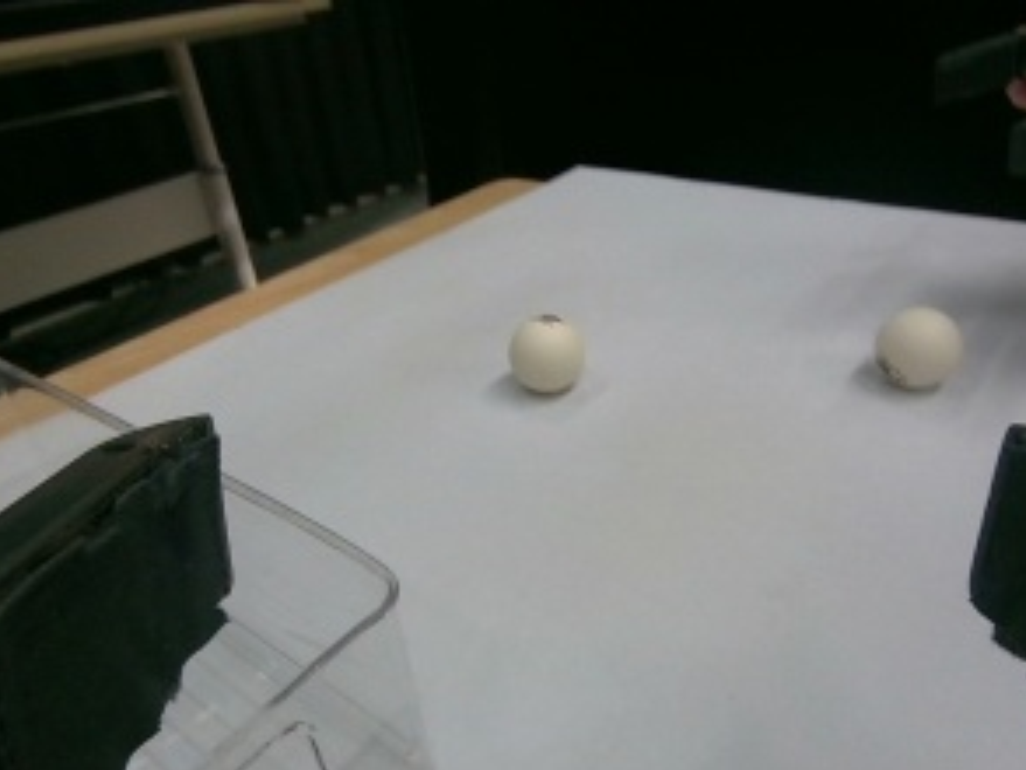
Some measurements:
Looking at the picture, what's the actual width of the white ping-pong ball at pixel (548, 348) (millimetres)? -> 38 millimetres
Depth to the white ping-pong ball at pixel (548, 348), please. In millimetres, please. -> 388 millimetres
